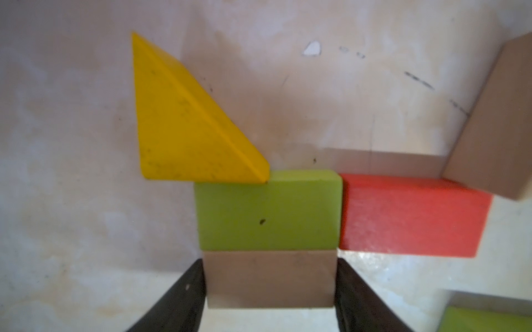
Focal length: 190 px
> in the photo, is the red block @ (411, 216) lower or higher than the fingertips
In the photo, the red block @ (411, 216) appears higher than the fingertips.
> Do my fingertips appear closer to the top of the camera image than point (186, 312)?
Yes.
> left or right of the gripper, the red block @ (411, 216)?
Right, judging by the image.
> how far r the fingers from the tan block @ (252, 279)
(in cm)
Roughly 1.4 centimetres.
